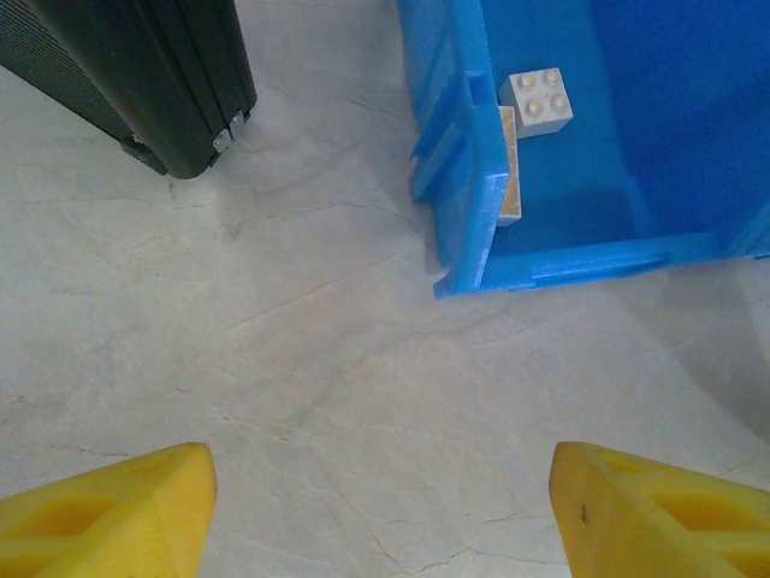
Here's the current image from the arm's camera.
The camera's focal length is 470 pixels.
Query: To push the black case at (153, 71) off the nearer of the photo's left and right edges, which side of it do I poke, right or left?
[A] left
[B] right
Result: B
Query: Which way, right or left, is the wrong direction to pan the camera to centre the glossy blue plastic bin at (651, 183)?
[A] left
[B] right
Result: A
